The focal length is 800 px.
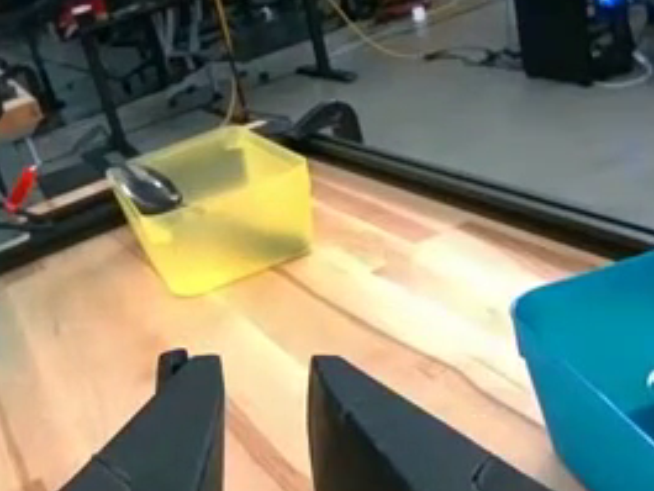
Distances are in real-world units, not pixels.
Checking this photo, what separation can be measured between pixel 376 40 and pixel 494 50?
30.67 inches

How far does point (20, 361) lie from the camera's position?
1.511ft

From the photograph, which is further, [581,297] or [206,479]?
[581,297]

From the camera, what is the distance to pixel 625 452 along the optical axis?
26.3cm

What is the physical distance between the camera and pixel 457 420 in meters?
0.345

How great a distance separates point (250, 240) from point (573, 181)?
6.801 feet

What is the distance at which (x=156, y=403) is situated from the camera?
0.088 metres

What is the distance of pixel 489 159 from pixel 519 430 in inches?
96.13

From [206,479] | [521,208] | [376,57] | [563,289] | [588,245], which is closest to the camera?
[206,479]

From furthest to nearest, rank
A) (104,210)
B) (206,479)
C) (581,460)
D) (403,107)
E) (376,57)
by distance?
(376,57) → (403,107) → (104,210) → (581,460) → (206,479)

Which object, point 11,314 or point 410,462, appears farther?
point 11,314

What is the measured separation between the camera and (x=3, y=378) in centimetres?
44.6

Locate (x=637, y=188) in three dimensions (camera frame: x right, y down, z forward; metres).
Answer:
(0.819, -0.151, 2.298)

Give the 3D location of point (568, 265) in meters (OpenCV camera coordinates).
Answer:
(0.123, 0.010, 0.440)

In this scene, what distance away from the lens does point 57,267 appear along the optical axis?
580mm

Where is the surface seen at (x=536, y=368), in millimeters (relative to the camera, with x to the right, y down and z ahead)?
(74, 45, 304)

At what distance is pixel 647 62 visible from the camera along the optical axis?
10.397ft

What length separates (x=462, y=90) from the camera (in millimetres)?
3402

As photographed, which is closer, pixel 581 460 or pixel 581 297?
pixel 581 460

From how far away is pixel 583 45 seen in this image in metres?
3.185

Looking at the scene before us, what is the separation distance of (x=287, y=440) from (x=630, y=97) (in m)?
2.838

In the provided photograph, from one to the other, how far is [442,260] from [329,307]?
0.234 ft

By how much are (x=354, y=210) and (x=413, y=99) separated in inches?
115.69
